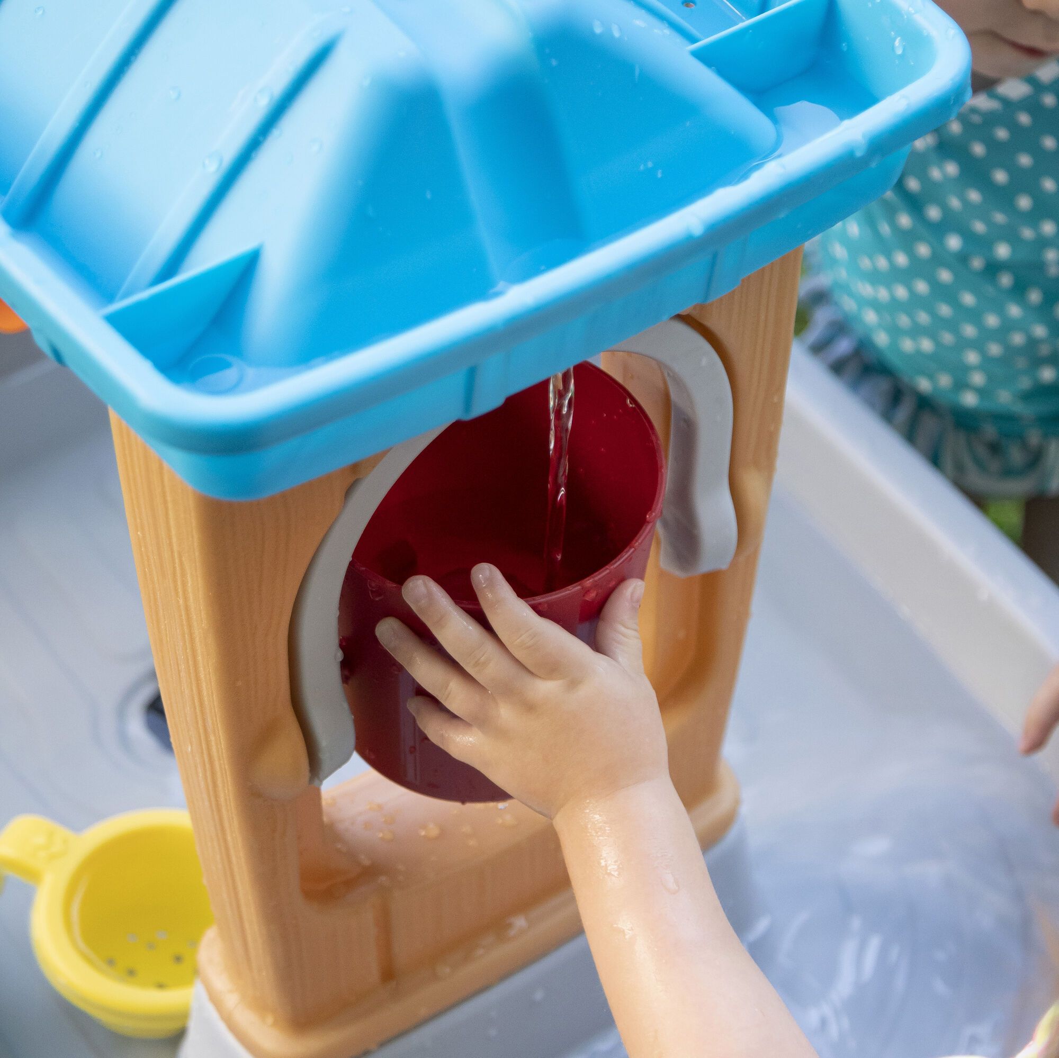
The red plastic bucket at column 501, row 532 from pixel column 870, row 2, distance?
10.0 inches
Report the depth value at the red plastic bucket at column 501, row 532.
29.3 inches
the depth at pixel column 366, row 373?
19.2 inches
